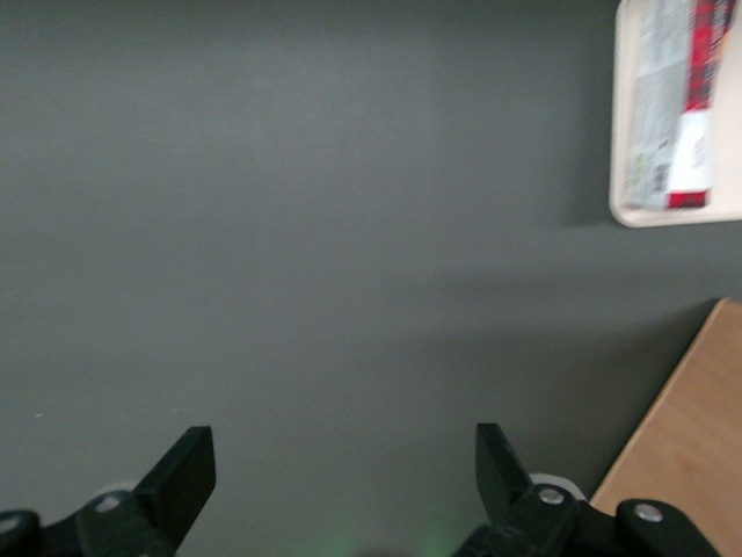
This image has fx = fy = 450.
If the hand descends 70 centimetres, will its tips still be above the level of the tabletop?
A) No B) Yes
A) No
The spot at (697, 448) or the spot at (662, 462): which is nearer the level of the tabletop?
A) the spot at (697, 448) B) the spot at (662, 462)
B) the spot at (662, 462)
